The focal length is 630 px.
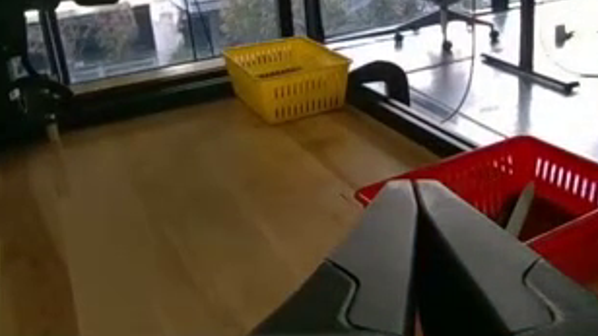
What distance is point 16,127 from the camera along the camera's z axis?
2.272 ft

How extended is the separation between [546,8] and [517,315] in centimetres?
471.0

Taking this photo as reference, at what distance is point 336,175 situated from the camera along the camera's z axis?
563 millimetres

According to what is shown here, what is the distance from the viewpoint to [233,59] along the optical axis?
736mm

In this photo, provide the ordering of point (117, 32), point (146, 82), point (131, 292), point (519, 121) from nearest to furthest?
point (131, 292)
point (146, 82)
point (519, 121)
point (117, 32)

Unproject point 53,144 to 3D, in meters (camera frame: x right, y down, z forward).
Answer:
(-0.257, -0.027, 0.689)

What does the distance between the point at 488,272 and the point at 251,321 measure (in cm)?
33.8

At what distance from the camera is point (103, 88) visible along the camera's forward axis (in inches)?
32.21

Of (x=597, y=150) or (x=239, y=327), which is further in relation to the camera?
(x=597, y=150)

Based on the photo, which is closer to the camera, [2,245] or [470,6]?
[2,245]

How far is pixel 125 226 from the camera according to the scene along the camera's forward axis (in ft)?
1.702

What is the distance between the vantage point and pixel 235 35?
12.095ft

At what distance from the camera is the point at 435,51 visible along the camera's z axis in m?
3.713

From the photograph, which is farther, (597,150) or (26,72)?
(597,150)

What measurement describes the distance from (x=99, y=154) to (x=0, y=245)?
0.165 meters

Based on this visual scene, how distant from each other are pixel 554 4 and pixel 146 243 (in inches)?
179.12

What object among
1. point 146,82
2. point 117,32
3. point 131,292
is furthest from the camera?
point 117,32

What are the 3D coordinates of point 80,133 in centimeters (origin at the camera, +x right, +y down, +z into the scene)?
(-23.7, -4.0, 71.2)

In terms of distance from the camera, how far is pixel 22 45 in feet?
2.259

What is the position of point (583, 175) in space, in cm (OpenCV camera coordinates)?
(20.5, 0.6, 43.9)

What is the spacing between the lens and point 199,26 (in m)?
3.599

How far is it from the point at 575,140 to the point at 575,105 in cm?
42.5

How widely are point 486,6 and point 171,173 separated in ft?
12.284
